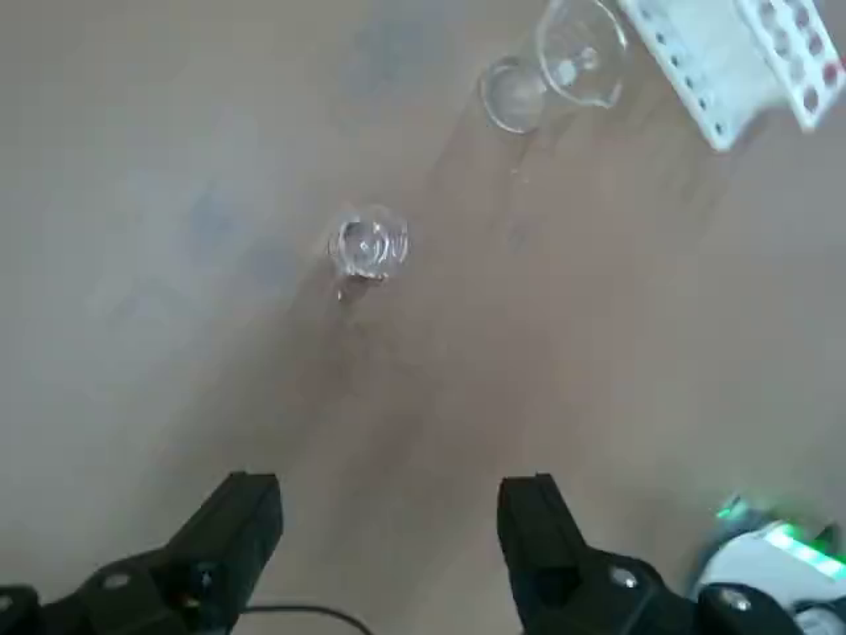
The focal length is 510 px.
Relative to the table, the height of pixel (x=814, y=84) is 9.6cm.
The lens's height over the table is 40.8cm.
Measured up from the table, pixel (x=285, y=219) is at 0.0cm.
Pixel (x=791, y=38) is 9.7cm above the table.
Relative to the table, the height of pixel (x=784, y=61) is 9.7cm.
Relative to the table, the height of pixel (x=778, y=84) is 8.6cm.
